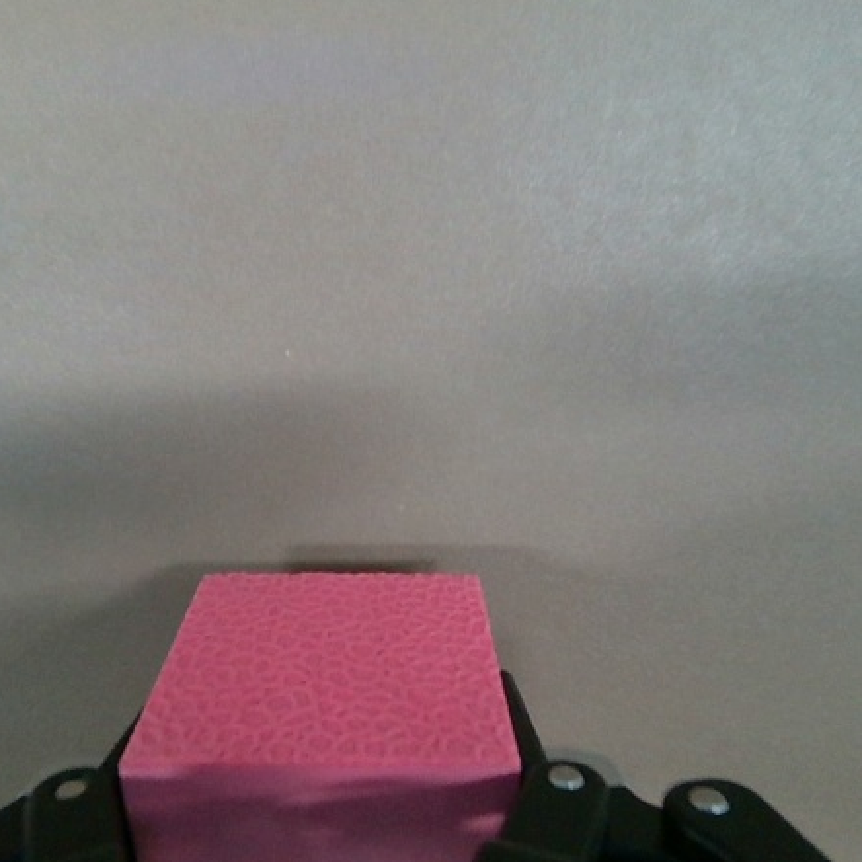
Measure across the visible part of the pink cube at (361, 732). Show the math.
True size ≈ 6.1 cm
Edge pixels: (135, 732), (511, 732)
Size in the image = 511 − 135 = 376 px
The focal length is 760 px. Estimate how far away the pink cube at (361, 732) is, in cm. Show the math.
Depth = focal length × true size / size in the image = 760 × 6.1 / 376 = 12.3 cm
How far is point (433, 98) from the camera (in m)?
0.177
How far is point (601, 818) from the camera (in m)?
0.104
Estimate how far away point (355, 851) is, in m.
0.114
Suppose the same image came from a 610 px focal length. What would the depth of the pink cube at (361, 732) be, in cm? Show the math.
Depth = focal length × true size / size in the image = 610 × 6.1 / 376 = 9.9 cm
